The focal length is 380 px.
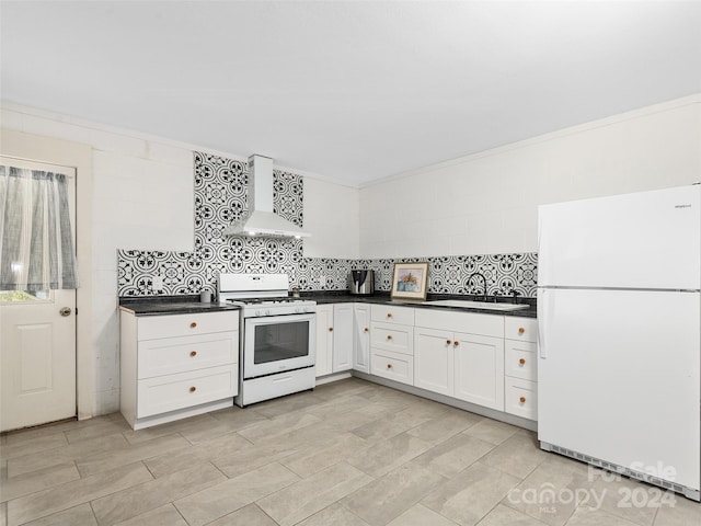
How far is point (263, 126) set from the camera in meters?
3.04

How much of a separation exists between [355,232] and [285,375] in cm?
218

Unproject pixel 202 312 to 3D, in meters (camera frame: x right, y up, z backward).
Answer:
(-1.15, -0.39, -2.91)

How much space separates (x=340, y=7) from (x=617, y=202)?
175cm

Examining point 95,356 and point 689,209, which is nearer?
point 689,209

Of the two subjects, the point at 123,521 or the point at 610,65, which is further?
the point at 610,65

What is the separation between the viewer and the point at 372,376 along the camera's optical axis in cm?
386

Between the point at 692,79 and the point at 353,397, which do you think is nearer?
the point at 692,79

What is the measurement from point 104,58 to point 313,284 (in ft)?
9.42

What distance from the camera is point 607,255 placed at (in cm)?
209

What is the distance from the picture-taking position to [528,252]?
325cm

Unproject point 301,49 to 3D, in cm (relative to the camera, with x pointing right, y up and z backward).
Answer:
(-26, 113, -200)

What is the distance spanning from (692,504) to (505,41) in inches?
96.8

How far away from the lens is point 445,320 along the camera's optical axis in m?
3.13

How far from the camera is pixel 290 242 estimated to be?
4.21 m

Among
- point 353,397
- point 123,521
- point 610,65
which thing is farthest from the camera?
point 353,397

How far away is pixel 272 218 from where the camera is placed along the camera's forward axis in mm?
3748

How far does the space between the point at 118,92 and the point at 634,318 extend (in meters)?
3.38

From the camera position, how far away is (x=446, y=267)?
12.7ft

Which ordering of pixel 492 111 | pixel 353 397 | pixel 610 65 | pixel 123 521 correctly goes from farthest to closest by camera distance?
pixel 353 397
pixel 492 111
pixel 610 65
pixel 123 521

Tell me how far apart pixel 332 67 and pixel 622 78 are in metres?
1.75

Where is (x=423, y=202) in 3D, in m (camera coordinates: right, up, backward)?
(0.80, 0.67, -4.14)

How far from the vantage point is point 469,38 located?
1888 mm
